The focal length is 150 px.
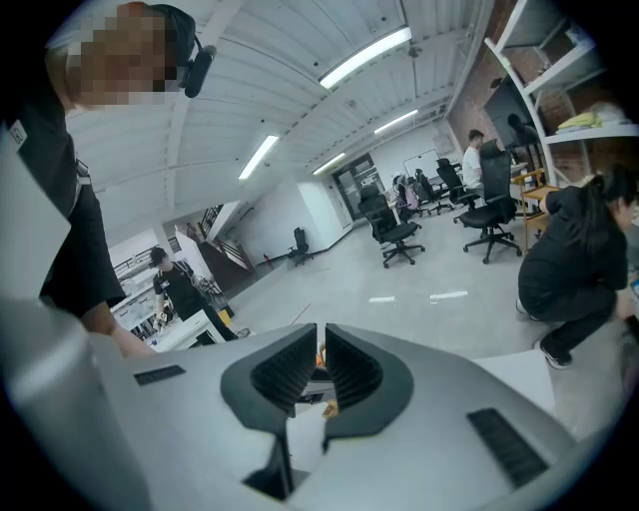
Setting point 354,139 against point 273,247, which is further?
point 273,247

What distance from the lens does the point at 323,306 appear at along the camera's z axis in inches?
74.61

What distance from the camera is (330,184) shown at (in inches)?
196.34

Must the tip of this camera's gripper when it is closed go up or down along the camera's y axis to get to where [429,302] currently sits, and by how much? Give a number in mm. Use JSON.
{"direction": "down", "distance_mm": 393}

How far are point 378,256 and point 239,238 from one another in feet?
17.195

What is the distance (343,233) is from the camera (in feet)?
17.102

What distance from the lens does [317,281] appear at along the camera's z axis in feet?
9.064

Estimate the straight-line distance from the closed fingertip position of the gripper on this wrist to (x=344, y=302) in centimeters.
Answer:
178.9

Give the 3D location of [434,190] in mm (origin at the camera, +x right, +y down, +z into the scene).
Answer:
(2896, -1581, 3157)

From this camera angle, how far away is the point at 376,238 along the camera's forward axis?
208.4 cm

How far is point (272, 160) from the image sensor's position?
3156 millimetres

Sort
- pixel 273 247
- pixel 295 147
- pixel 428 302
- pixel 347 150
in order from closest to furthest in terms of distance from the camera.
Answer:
pixel 428 302 → pixel 295 147 → pixel 347 150 → pixel 273 247

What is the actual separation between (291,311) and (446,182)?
3321 millimetres

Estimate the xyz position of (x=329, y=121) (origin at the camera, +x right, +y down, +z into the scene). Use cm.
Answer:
(18.7, -272.8, 256.5)

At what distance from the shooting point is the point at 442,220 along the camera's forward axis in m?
2.628

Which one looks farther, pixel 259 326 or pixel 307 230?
pixel 307 230

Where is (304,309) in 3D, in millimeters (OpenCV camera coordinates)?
(-239, 815, 2044)

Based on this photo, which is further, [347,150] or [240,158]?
[347,150]

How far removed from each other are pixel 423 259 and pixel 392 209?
3.436 feet

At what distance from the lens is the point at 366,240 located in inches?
150.53

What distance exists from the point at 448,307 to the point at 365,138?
4608mm

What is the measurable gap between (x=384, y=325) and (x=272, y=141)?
2750 millimetres

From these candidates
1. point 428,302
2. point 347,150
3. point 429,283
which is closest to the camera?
point 428,302

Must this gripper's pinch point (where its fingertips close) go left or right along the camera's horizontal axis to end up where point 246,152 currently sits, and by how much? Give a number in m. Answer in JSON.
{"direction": "left", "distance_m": 1.416}

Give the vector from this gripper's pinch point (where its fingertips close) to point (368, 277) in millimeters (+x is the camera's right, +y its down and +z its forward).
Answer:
(679, 309, 1941)

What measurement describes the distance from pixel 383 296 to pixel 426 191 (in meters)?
2.952

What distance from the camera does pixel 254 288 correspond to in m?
3.669
